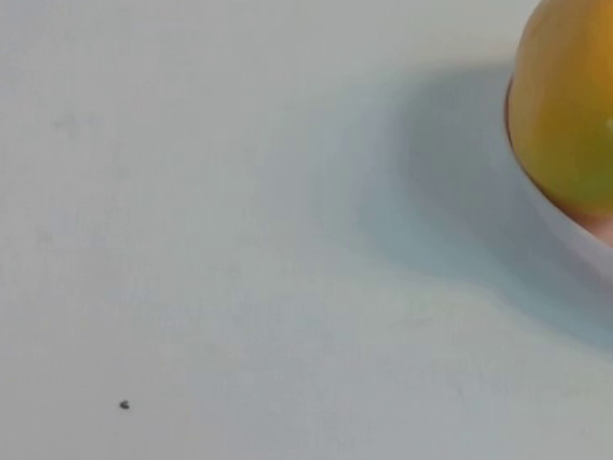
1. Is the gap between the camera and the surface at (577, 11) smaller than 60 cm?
Yes.
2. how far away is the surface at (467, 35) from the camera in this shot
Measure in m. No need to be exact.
Approximately 0.43 m.
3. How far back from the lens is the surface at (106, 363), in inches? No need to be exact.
Approximately 12 in.
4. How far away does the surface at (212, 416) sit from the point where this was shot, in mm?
Approximately 280 mm.
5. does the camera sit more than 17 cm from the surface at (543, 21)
Yes.
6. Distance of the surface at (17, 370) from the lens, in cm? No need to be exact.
Approximately 30 cm.
